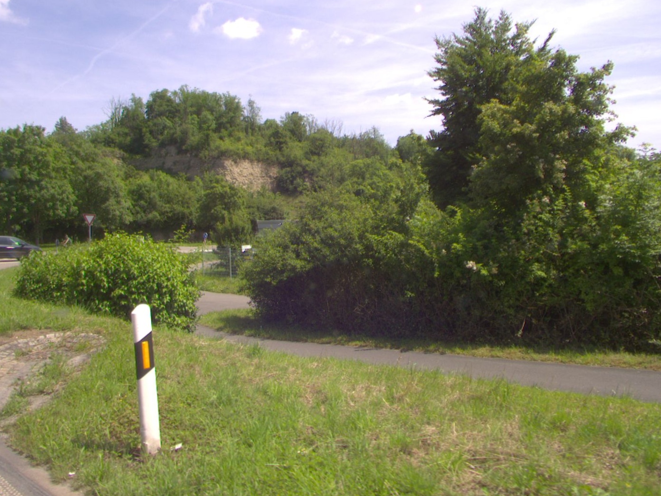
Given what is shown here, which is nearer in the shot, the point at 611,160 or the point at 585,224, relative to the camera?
the point at 585,224

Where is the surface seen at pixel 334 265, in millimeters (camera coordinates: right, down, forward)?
(92, 490, 13822)

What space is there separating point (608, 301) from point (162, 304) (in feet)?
29.9

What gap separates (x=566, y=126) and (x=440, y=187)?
10.8m

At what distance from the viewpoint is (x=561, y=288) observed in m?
10.9

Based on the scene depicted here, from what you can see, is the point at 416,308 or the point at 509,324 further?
the point at 416,308

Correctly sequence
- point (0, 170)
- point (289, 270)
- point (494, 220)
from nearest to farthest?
point (494, 220) < point (289, 270) < point (0, 170)

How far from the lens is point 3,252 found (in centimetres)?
3033

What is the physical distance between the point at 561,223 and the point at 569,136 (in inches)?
77.9

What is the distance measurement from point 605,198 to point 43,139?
54668 millimetres

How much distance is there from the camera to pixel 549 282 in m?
10.8

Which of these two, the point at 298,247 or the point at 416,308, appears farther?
the point at 298,247

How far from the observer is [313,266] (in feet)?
46.2

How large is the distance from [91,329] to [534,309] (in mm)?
9224

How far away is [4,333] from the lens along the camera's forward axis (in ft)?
20.8

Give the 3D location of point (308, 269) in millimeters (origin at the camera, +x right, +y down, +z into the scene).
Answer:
(-678, 625, 13944)

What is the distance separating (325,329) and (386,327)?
1973 mm

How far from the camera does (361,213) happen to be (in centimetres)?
1598

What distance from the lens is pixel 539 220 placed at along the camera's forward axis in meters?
12.0

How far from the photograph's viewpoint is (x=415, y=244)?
38.3 ft

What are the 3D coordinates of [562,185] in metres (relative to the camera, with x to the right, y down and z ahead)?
(5.55, -1.45, 11.66)

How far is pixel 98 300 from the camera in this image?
8.39 metres

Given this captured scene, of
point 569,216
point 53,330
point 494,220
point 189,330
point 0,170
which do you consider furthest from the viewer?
point 0,170
